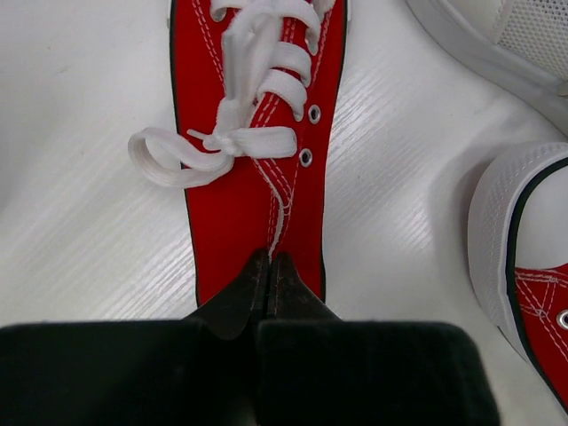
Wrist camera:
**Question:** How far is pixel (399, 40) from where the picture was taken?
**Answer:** 18.6 centimetres

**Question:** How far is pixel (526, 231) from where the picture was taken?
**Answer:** 15.0 centimetres

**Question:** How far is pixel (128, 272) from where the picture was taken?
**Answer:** 18.7 centimetres

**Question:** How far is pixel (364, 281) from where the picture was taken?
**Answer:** 19.1 centimetres

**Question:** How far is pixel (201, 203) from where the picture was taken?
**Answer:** 15.7 centimetres

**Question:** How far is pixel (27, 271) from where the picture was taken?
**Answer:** 18.6 centimetres

